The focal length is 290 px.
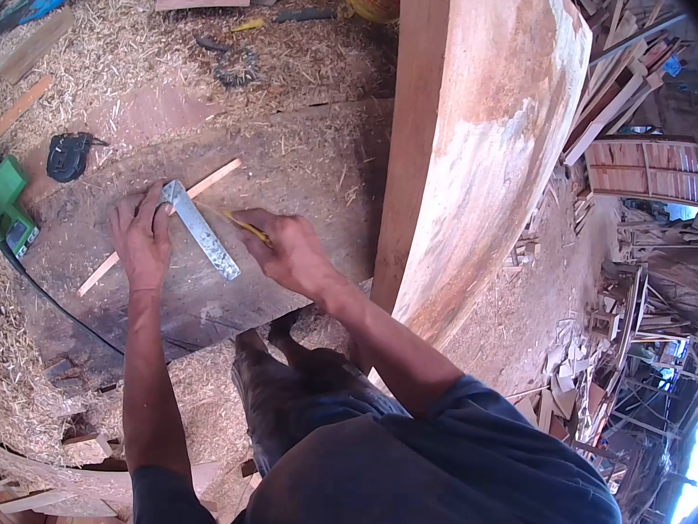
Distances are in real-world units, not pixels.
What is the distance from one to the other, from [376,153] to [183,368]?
109.0cm

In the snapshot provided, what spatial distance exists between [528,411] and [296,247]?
10.404 ft

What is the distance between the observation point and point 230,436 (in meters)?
1.20

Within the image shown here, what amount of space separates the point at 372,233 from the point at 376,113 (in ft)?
0.80

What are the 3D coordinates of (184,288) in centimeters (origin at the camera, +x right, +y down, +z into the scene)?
(-27.5, 4.3, 42.7)

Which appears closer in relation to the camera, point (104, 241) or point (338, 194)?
point (104, 241)

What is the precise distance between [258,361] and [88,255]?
1.889 feet

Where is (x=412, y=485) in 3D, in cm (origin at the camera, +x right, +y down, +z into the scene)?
(6.6, 21.3, 21.0)

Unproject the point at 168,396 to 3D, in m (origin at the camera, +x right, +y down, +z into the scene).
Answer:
(-0.239, 0.180, 0.298)

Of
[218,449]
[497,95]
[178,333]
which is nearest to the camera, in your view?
[497,95]

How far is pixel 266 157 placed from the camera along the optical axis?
450 mm

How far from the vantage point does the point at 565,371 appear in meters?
2.57

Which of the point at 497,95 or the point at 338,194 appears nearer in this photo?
the point at 497,95

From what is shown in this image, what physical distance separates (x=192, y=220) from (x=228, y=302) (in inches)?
6.13

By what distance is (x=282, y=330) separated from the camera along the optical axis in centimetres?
125.0

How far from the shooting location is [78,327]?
331 mm

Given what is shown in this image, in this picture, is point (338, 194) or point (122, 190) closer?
point (122, 190)

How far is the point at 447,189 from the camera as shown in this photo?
14.61 inches

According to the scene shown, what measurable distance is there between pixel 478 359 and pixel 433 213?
195.0cm

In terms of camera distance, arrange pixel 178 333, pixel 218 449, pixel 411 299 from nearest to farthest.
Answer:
pixel 178 333
pixel 411 299
pixel 218 449

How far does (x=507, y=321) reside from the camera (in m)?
2.01

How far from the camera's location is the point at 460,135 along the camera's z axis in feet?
1.03

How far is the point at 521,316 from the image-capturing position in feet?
6.87
